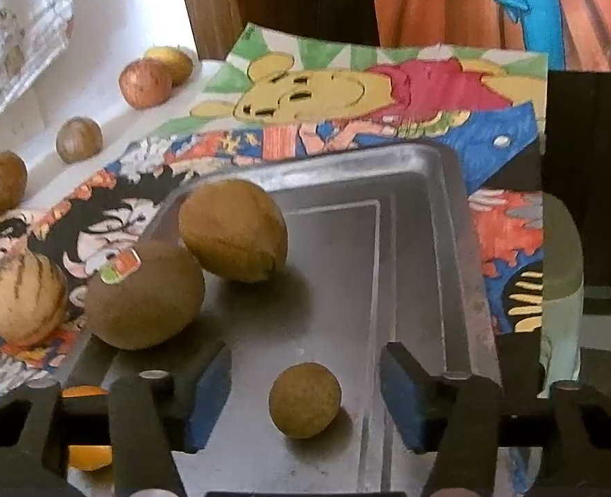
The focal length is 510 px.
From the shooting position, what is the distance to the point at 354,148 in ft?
1.142

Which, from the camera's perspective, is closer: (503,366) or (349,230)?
(503,366)

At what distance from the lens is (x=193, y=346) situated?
0.807ft

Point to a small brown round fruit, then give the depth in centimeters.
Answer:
[305,400], 18.4 centimeters

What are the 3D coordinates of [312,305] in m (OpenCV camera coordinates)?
(0.003, 0.028, 0.253)

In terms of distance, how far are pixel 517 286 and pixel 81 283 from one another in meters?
0.257

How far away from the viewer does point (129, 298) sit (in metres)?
0.225

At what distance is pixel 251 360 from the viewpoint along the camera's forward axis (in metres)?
0.233

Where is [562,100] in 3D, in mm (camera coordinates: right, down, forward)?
(420, -239, 742)

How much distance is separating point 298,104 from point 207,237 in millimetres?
284

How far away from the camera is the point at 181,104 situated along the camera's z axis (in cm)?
56.3

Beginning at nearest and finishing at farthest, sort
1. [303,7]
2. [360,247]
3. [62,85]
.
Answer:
[360,247], [62,85], [303,7]

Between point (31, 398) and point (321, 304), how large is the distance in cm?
18.1

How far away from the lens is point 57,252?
34.3 cm

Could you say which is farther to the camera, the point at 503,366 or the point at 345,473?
the point at 503,366

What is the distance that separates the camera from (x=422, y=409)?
95 millimetres

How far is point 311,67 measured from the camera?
568 mm

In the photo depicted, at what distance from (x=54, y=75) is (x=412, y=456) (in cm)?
54.7
